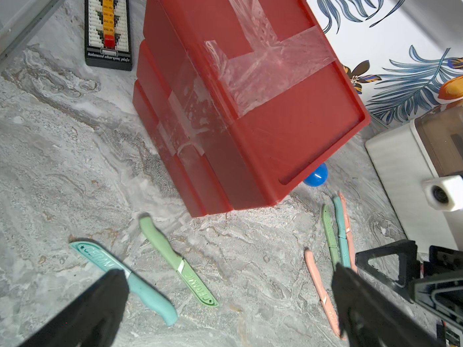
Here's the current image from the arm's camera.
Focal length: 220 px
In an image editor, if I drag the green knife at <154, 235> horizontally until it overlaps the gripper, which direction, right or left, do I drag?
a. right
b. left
a
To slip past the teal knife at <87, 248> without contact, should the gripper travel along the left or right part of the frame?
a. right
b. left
a
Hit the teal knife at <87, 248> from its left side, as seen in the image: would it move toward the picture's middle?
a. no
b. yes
b
